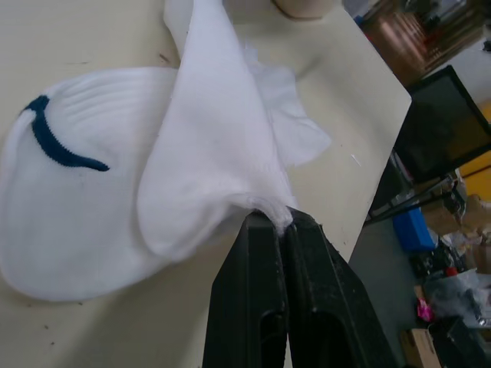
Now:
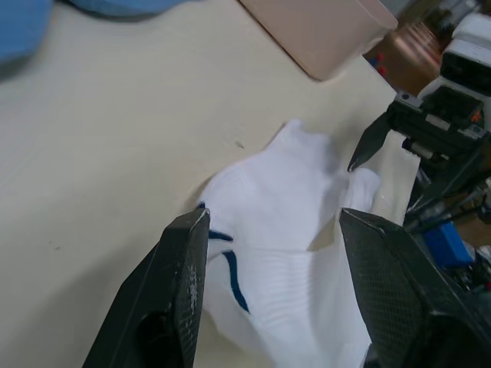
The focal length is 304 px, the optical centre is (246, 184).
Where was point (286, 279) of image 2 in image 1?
hidden
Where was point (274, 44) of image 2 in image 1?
out of view
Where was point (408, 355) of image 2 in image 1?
on the gripper
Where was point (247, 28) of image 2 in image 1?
out of view
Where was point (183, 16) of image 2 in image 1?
out of view
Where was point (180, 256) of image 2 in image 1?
on the gripper
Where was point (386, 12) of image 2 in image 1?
out of view
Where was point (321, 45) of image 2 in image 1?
out of view
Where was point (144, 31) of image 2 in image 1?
out of view
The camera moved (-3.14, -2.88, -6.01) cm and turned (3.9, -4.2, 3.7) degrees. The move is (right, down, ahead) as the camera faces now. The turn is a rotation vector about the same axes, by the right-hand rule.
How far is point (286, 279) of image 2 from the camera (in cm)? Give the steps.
In image 1: hidden, so can't triangulate
Depth by eye: about 19.4 cm
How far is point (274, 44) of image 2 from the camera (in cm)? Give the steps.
In image 1: out of view, so can't triangulate
Depth by eye: about 39.8 cm
